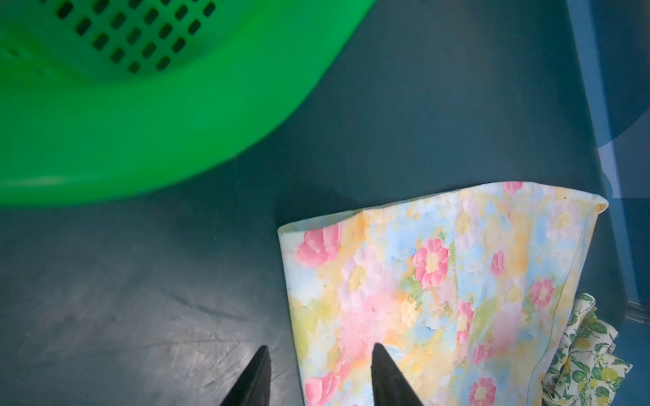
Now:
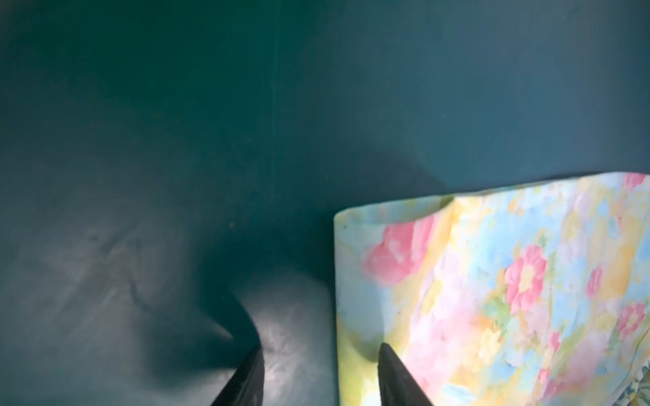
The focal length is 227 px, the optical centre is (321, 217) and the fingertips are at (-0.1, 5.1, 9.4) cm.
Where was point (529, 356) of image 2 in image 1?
[445, 321]
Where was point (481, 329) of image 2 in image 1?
[400, 300]
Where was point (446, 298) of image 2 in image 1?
[370, 279]
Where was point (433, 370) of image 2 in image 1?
[369, 334]
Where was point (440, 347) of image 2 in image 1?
[372, 316]
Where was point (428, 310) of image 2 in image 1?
[356, 288]
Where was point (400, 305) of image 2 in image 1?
[325, 281]
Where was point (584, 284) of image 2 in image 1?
[486, 265]
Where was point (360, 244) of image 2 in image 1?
[291, 244]
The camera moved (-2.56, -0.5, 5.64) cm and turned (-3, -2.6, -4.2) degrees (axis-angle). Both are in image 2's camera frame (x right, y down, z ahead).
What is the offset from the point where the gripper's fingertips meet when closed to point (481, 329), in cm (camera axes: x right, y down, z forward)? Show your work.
Match in image 1: (400, 300)
Lens distortion: small
Corrected for the turn = (400, 300) rotated by (3, 2.6, 4.2) degrees = (404, 294)
Shift in x = 404 − 481 = -77 px
Pixels from centre = 404 − 321 = 83 px
Depth = (focal length × move right − pixels from centre × move ahead) ÷ shift = (227 × (-2.56) − 83 × 5.64) ÷ (-77) = (-581.12 − 468.12) ÷ (-77) = -1049.24 ÷ (-77) = 13.6 cm
Right of the camera ≈ 9.6 cm
Down from the camera ≈ 6.2 cm
From the fingertips = (right, down, depth) − fingertips = (9.6, 6.2, 13.6) − (-0.1, 5.1, 9.4) = (9.7, 1.1, 4.2) cm
If I closed now, would that point be between the fingertips? no
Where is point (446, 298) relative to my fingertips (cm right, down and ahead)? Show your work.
Match in image 1: (370, 279)
Lens distortion: small
Corrected for the turn = (370, 279) rotated by (3, 2.6, 4.2) degrees = (376, 271)
Shift in x = 376 − 446 = -70 px
Pixels from centre = 376 − 321 = 55 px
Depth = (focal length × move right − pixels from centre × move ahead) ÷ shift = (227 × (-2.56) − 55 × 5.64) ÷ (-70) = (-581.12 − 310.2) ÷ (-70) = -891.32 ÷ (-70) = 12.7 cm
Right of the camera ≈ 7.0 cm
Down from the camera ≈ 4.2 cm
From the fingertips = (right, down, depth) − fingertips = (7.0, 4.2, 12.7) − (-0.1, 5.1, 9.4) = (7.1, -0.9, 3.3) cm
If I closed now, would that point be between the fingertips? no
